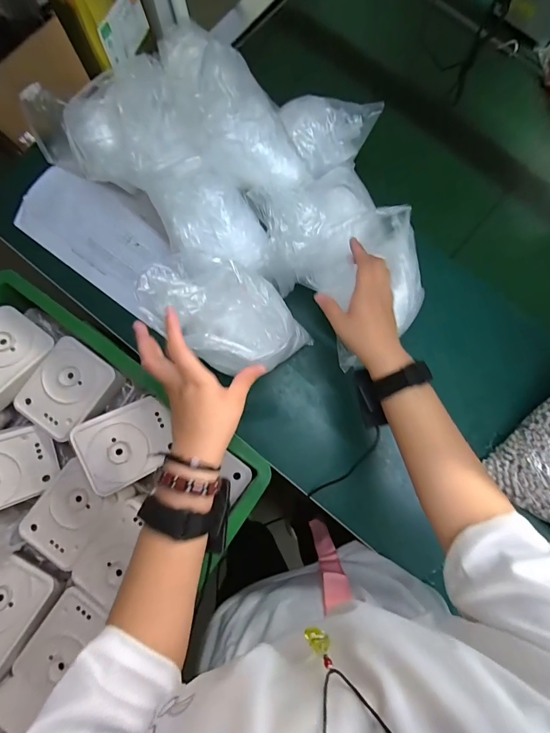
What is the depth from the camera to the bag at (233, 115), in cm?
45.2
